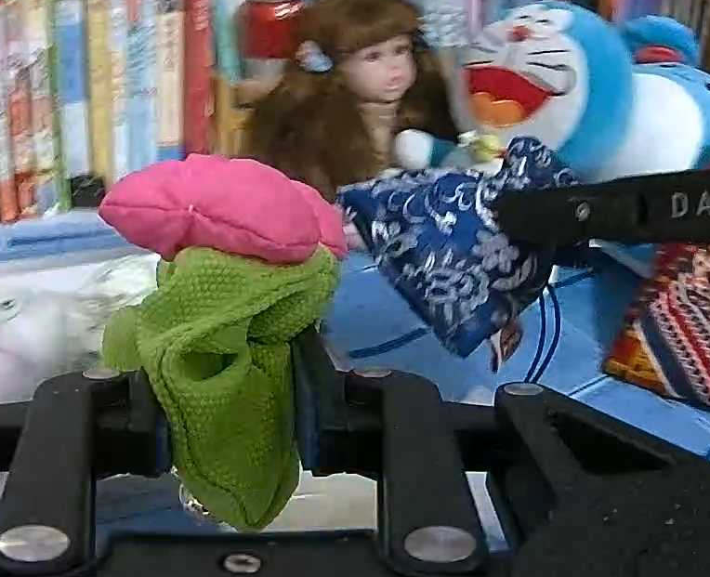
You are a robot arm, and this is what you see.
Prompt: Judging from the image, how far is the pink bow @ (218, 217) from the green plush toy @ (237, 380)? [centimeters]
Response: about 2.9cm

Prompt: Judging from the image, how far is the spot at pixel (144, 202) from the spot at pixel (491, 83)? [centimeters]
Response: about 46.7cm

Prompt: Judging from the image, how far is the spot at pixel (704, 369) from the spot at pixel (253, 59)? [centimeters]
Response: about 48.8cm

Prompt: Judging from the image, how far is the spot at pixel (184, 217) from the spot at pixel (588, 98)? [centimeters]
Response: about 44.6cm

Prompt: Is the pink bow @ (218, 217) less than 20cm from the camera?
Response: yes

Prompt: I'd like the distance from the camera to the green plush toy @ (237, 380). [centimeters]
Response: about 11.7cm

Prompt: How far is the spot at pixel (253, 59) from me, looking through this camera? [centimeters]
Response: about 64.2cm

